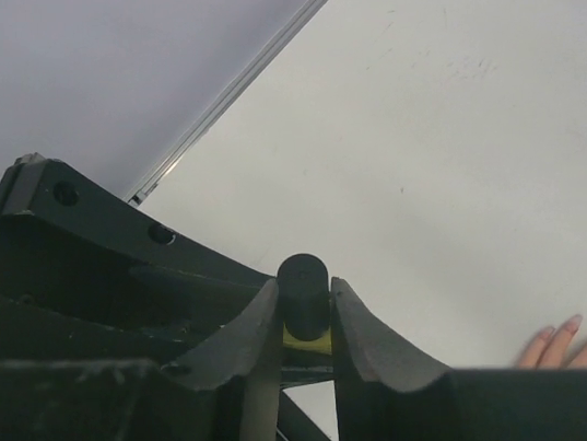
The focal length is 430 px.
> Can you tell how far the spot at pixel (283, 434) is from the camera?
45.8 centimetres.
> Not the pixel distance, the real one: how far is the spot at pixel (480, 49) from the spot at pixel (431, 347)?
39.2 centimetres.
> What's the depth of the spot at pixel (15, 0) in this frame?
45.8 centimetres.
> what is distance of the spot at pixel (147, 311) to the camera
16.5 centimetres.
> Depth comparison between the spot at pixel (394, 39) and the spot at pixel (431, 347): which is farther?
The spot at pixel (394, 39).
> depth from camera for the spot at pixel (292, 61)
64.4 centimetres.
